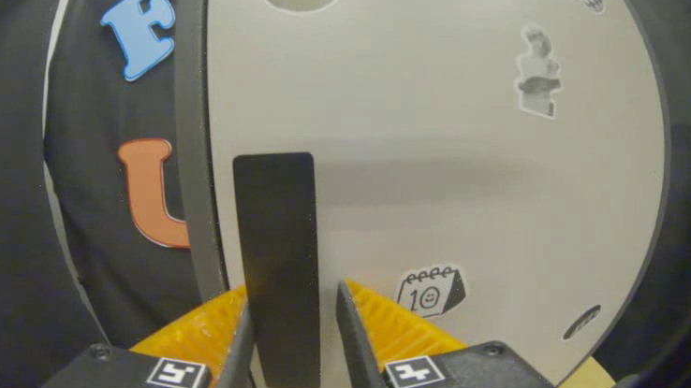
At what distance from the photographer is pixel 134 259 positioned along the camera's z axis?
2.360 ft

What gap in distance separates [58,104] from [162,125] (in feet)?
1.44

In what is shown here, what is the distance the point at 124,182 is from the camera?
0.71 meters

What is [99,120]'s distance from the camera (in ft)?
2.24

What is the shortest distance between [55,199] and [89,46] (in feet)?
2.04

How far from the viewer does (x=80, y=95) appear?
25.81 inches

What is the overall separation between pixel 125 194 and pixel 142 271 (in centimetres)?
26.6

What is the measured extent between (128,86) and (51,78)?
37.3 cm

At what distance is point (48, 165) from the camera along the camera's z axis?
0.64 metres

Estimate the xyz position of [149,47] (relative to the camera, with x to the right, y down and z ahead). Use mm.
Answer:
(-600, -534, 714)

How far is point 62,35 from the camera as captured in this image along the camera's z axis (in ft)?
1.95

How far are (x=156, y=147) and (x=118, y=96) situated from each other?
9.66 inches

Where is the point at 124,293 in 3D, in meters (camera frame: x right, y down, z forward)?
(-0.658, 0.373, 0.719)

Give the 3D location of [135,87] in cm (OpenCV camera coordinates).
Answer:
(-62.2, -36.8, 71.2)

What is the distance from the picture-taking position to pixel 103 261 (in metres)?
0.70

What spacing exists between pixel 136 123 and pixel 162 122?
8.8 cm

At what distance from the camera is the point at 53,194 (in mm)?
650

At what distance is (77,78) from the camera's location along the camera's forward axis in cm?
64.5
